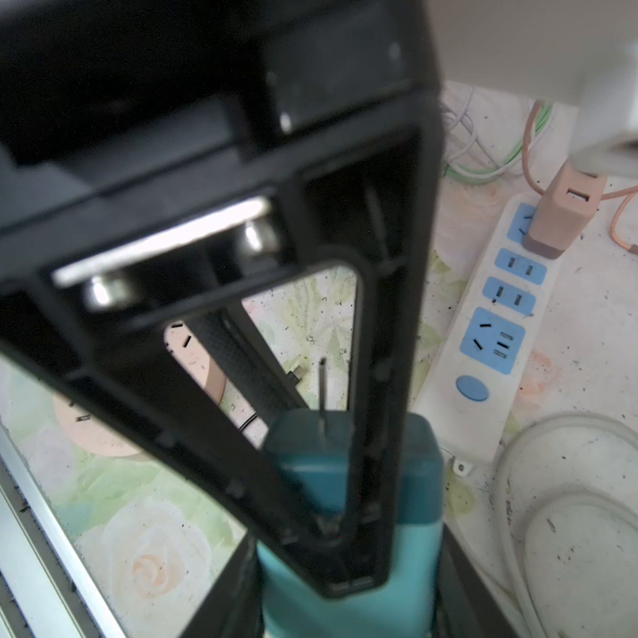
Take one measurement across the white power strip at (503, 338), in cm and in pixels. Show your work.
True size ≈ 5.3 cm
Opposite edges: (452, 320), (531, 348)
Apparent size = sqrt((531 - 452)^2 + (348 - 320)^2) = 84 px
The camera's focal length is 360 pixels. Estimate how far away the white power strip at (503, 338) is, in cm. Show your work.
Depth = focal length * true size / apparent size = 360 * 5.3 / 84 = 22.7 cm
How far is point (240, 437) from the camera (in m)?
0.06
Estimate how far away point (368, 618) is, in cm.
7.7
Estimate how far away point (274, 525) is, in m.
0.07
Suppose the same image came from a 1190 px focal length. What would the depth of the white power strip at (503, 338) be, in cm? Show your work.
Depth = focal length * true size / apparent size = 1190 * 5.3 / 84 = 75.1 cm
